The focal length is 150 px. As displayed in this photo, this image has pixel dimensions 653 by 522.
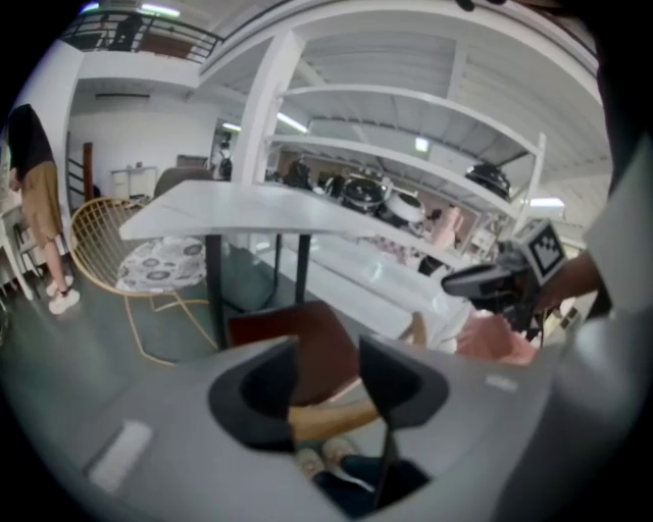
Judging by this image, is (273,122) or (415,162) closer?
(415,162)

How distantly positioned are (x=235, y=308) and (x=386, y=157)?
1.29 metres

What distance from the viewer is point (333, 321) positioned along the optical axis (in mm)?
564

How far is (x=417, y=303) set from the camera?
0.93 metres

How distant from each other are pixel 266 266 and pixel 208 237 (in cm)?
103.2

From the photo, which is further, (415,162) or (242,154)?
(242,154)

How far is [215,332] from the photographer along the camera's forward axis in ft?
1.71

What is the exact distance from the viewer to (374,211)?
3.379ft

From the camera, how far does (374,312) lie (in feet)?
4.66

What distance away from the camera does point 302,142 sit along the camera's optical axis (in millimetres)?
924

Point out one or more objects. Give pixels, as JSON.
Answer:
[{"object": "wooden rail", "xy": [332, 416]}]

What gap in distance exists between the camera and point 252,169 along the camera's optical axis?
3.933 feet

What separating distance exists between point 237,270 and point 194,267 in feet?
2.39

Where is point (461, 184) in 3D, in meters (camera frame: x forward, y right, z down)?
(0.589, 0.688, -0.403)

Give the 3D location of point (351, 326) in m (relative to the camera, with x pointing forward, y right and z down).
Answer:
(1.070, 0.174, 0.477)

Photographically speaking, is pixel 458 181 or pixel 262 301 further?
pixel 262 301

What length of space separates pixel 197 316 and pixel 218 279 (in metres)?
0.60

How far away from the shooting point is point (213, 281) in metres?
0.45
